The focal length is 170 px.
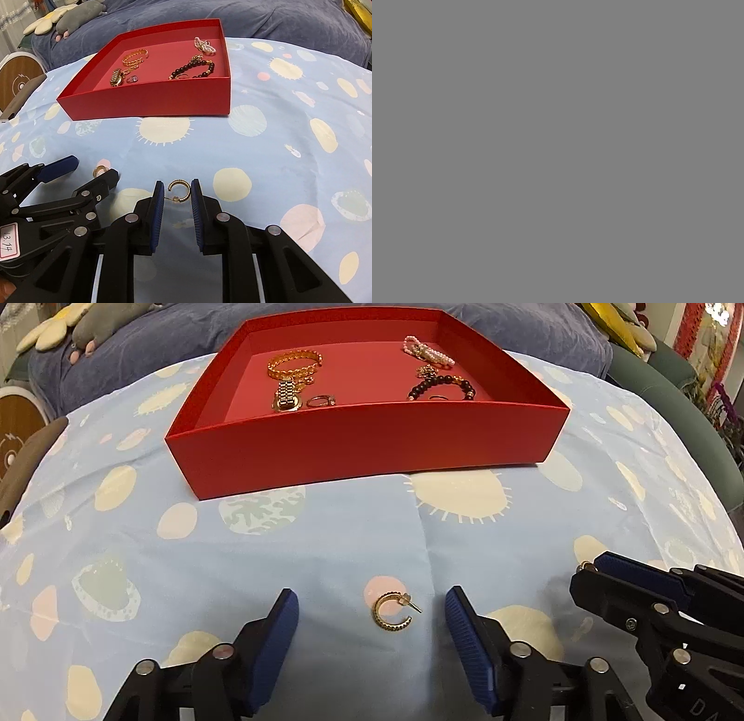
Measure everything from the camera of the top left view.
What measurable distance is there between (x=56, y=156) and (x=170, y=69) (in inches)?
8.78

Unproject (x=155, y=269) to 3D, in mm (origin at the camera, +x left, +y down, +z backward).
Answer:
(23, 95, -112)

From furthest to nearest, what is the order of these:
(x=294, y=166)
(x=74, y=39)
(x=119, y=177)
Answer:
(x=74, y=39) > (x=119, y=177) > (x=294, y=166)

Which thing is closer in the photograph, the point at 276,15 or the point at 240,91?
the point at 240,91

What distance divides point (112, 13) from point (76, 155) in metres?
1.13

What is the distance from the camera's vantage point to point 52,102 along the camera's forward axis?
27.6 cm

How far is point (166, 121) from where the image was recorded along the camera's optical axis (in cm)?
19.5

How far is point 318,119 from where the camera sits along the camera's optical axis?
165 mm

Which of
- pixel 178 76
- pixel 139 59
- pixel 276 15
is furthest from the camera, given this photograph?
pixel 276 15

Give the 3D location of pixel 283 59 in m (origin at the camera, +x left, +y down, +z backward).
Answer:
(-0.183, -0.164, -0.244)

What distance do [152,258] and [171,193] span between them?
0.06 meters

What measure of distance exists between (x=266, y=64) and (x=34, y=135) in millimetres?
443

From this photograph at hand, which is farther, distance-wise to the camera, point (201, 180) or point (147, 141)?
point (147, 141)

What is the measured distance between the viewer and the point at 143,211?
0.291 feet

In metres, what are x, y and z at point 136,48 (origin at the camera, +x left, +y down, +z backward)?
(0.117, -0.243, -0.339)

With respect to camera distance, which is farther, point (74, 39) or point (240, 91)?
point (74, 39)

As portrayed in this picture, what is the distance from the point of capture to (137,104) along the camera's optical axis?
186 millimetres

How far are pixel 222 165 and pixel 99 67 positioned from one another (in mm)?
292

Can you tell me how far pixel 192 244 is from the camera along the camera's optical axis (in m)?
0.12

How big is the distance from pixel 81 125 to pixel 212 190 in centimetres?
20.3

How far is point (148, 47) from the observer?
1.080ft

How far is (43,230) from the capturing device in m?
0.07

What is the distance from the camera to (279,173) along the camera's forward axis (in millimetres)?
142
